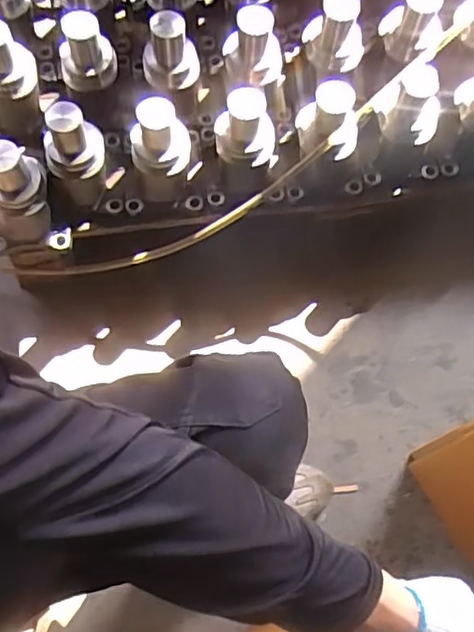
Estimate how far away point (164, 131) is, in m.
0.746
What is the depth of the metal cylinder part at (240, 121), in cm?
77.9
